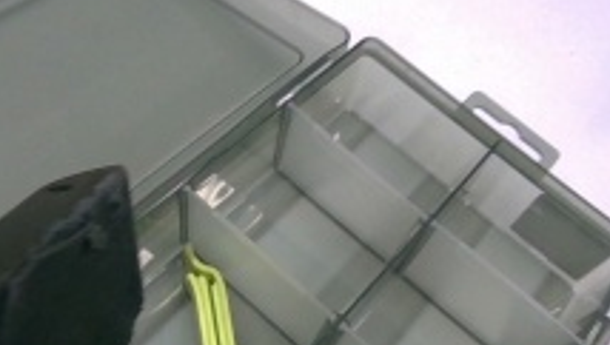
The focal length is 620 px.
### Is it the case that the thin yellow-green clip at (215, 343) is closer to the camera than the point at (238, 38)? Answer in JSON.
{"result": true}

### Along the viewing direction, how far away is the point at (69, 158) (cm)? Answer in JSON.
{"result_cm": 23.7}

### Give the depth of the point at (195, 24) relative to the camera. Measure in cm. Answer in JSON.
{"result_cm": 27.8}

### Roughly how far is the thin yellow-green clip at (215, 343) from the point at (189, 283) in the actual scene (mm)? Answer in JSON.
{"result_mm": 23}

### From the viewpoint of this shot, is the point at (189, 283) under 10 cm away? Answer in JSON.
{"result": false}

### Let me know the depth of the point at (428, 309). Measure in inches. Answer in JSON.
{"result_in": 9.0}

